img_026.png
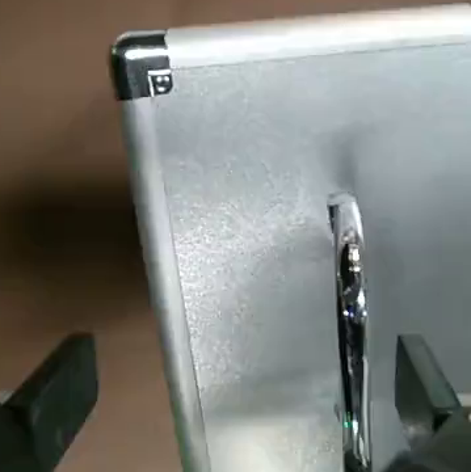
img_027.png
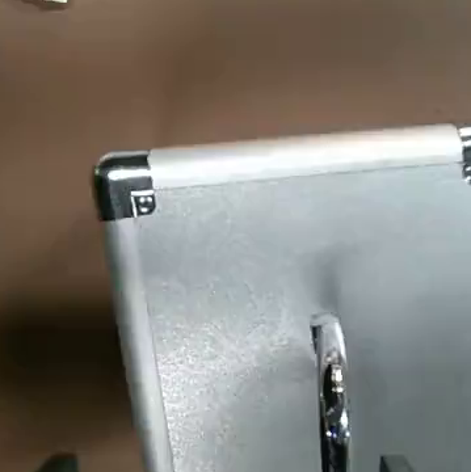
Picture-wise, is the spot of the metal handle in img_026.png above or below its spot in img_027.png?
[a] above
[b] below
[a]
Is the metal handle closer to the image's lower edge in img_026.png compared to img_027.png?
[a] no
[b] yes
[a]
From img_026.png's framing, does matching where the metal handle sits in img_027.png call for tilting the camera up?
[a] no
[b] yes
[b]
